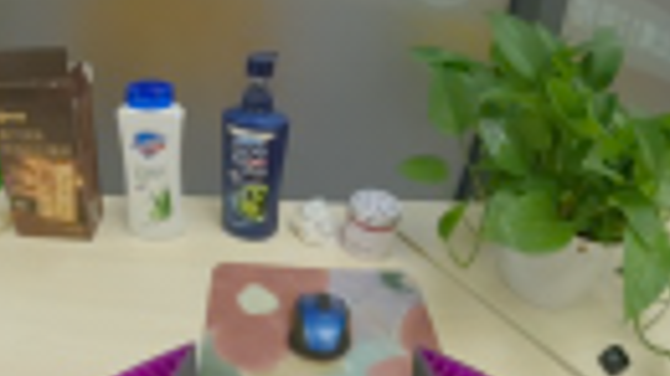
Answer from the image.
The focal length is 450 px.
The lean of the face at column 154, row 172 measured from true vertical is 2°.
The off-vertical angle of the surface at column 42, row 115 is 0°.
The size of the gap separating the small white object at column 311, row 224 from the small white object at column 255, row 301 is 0.11 m.
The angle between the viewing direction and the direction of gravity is 59°.
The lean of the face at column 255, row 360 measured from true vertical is 90°.
